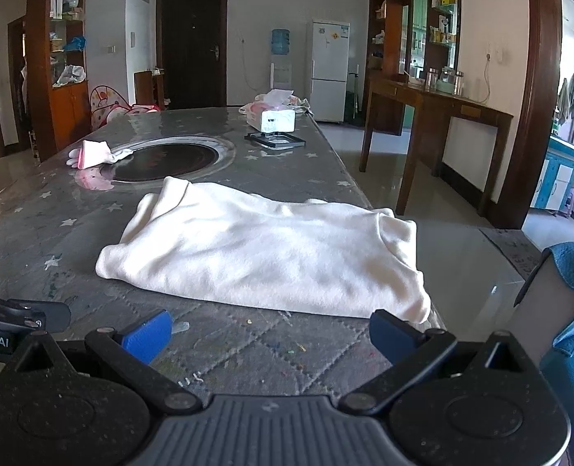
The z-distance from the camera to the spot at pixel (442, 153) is 2.4 meters.
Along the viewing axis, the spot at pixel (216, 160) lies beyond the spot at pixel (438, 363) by 0.5 meters.
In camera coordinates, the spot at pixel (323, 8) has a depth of 3.5 meters.
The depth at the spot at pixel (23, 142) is 2.9 meters.
